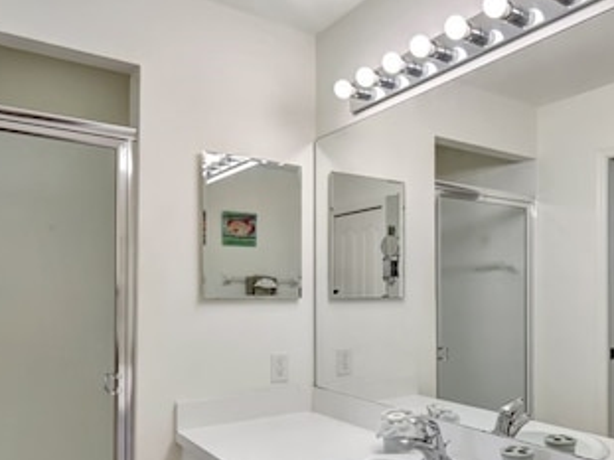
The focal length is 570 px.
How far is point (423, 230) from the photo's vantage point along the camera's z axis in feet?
6.05

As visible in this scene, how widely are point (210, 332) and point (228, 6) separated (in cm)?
120

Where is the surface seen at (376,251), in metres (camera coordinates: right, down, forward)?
(0.26, 0.08, 2.06)

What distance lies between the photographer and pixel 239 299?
221 cm

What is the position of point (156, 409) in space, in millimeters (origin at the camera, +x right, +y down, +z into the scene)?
(-498, 626, 2047)

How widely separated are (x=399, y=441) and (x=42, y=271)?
143cm

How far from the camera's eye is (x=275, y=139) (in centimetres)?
234

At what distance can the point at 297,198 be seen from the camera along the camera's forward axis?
7.70 feet

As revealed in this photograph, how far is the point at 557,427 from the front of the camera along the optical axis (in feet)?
4.26

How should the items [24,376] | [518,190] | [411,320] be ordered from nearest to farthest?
[518,190], [411,320], [24,376]

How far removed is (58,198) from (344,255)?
3.28 ft

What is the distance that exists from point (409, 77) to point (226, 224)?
2.79 feet

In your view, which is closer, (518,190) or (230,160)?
(518,190)

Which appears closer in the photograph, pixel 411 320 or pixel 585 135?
pixel 585 135

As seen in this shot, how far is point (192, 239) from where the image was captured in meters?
2.17

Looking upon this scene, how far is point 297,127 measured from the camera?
2.39 metres

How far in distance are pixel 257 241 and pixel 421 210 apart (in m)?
0.70

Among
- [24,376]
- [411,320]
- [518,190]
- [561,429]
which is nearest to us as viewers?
[561,429]

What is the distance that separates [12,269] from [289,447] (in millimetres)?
1157

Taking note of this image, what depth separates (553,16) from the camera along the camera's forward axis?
1.39 metres

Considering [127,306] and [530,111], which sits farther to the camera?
[127,306]

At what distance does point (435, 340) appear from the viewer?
69.1 inches

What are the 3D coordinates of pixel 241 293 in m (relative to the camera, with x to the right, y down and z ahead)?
(-0.23, 0.24, 2.21)
